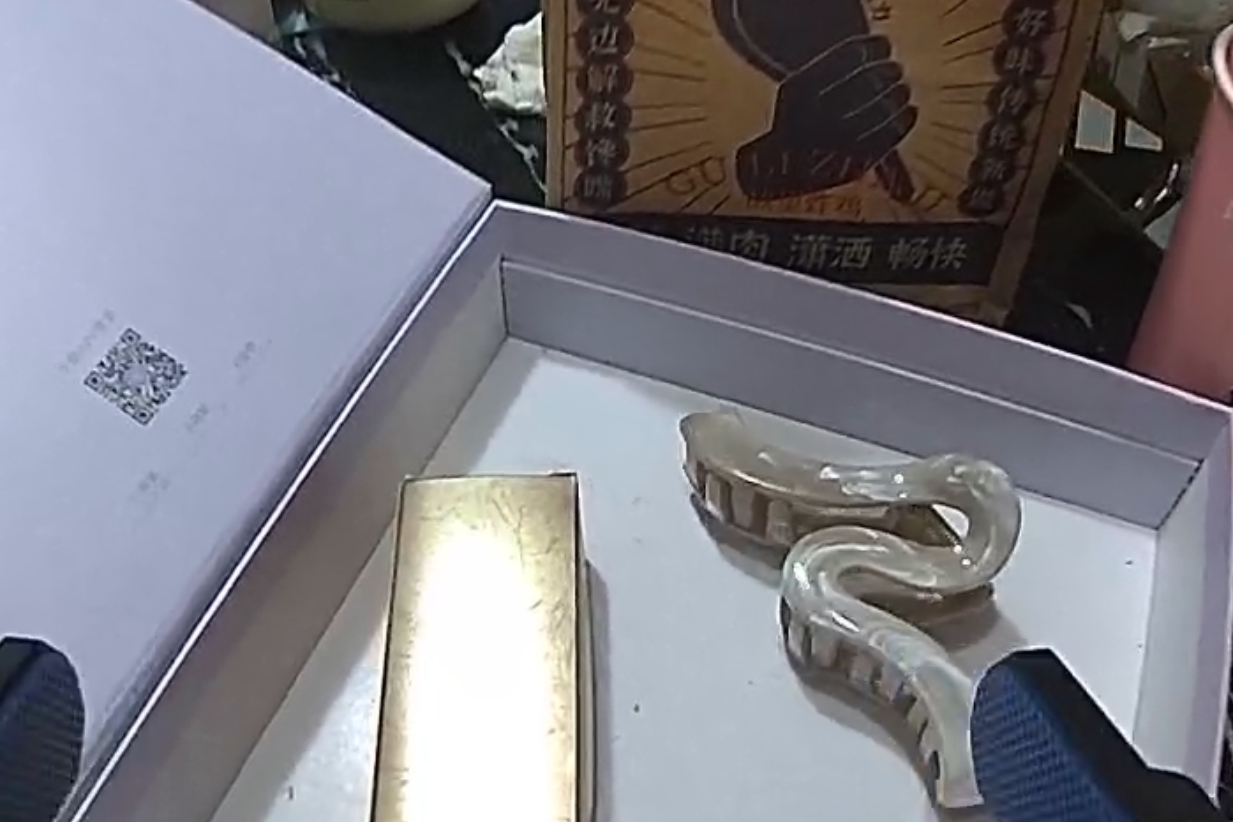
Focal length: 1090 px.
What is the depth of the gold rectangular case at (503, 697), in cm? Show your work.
Actual size ≈ 4.6 cm
Endpoints: (381, 697), (591, 697)
Apparent size = 591 − 381 = 210 px
Depth = focal length × actual size ÷ apparent size = 1090 × 4.6 ÷ 210 = 23.9 cm
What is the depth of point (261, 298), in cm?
26.6
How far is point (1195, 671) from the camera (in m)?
0.213
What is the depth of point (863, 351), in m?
0.289
